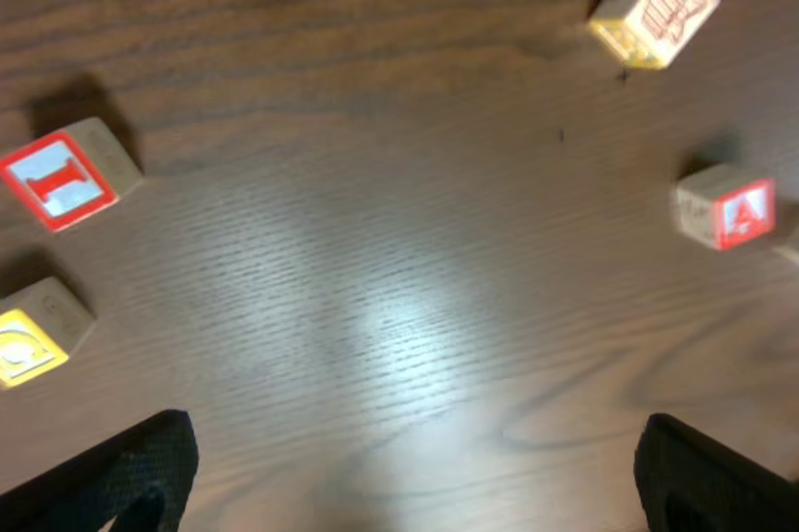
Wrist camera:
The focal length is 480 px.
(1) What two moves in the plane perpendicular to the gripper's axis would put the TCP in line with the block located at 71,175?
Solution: 122 mm to the left, 27 mm up
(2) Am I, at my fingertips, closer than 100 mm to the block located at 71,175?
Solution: nope
